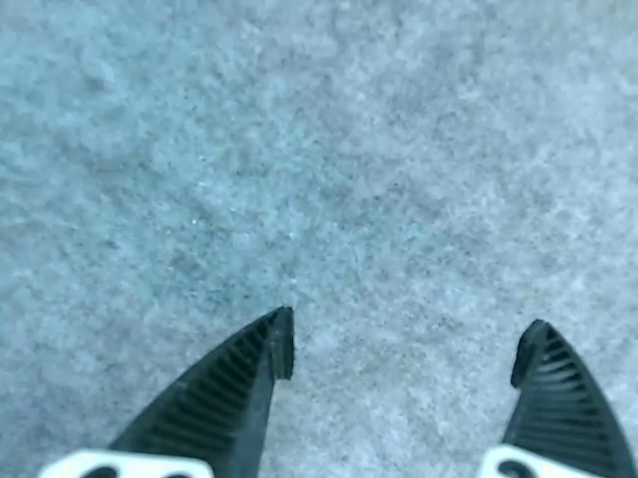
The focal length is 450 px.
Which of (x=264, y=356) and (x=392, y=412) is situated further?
(x=392, y=412)

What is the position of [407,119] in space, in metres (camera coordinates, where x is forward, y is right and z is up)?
(0.128, 0.022, 0.034)

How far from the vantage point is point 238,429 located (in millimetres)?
83

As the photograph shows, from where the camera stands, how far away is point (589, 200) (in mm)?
134

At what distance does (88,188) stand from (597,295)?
15.1cm

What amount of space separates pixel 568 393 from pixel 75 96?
137 mm

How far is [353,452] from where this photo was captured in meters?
0.134

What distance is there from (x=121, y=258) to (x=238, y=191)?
0.122ft

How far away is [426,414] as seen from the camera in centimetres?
13.6

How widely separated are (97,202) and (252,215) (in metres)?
0.042

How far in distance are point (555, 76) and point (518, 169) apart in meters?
0.029

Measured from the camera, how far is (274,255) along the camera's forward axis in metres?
0.128

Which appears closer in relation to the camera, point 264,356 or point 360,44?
point 264,356

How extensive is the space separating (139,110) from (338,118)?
0.054 m

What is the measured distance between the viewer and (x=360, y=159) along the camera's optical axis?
0.128 m

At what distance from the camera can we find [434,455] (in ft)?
0.452

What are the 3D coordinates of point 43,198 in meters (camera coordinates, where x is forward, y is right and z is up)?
(0.121, -0.077, 0.011)

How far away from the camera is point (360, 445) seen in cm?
13.4

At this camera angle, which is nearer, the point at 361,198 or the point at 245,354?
the point at 245,354

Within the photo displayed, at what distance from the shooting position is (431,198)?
0.130 meters

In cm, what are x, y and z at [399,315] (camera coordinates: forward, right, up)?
(13.3, 2.0, -2.2)
